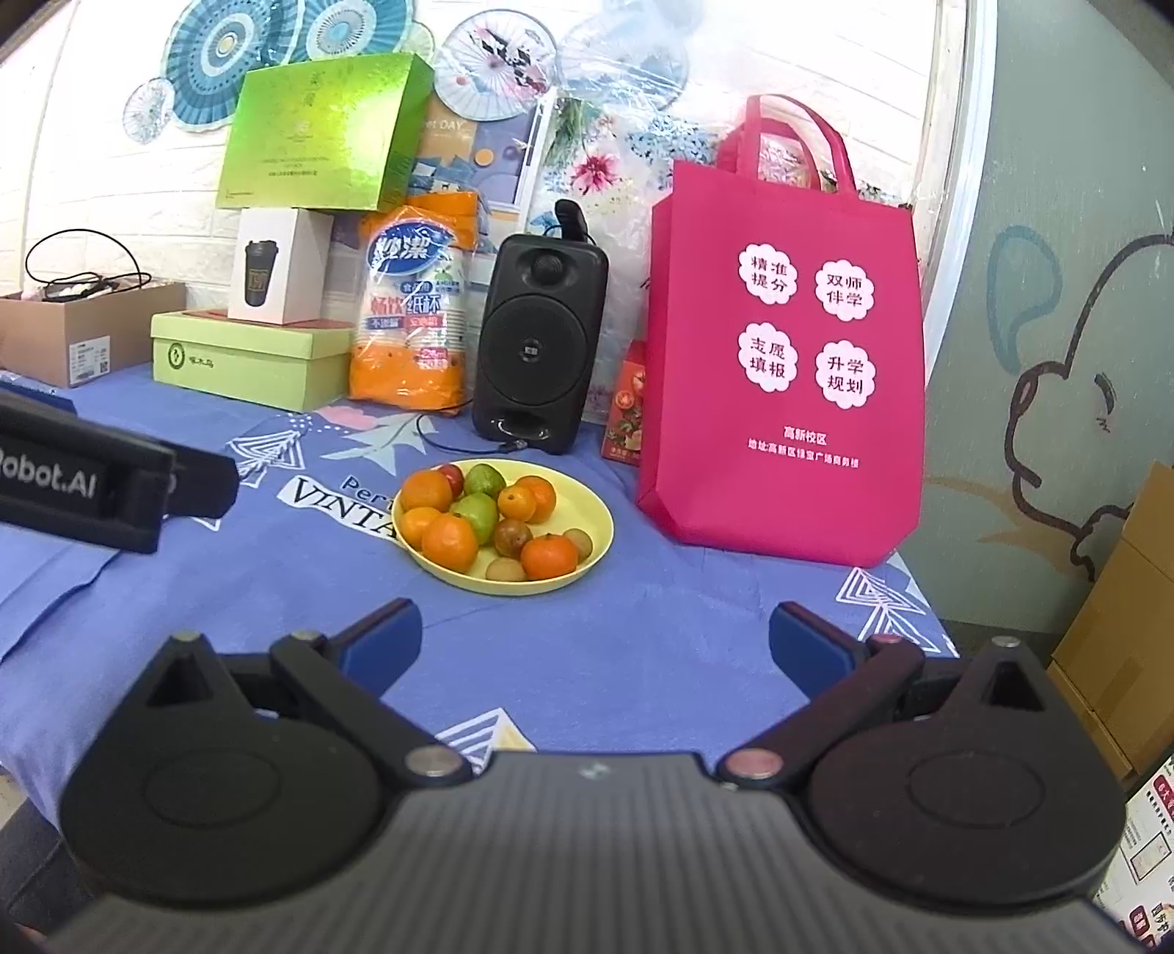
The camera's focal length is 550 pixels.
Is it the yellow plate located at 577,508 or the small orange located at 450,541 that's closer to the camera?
the small orange
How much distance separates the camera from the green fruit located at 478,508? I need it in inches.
16.4in
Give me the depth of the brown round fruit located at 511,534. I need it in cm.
41.0cm
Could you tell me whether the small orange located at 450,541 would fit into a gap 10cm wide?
yes
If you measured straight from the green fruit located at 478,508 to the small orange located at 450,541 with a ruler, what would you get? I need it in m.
0.048m
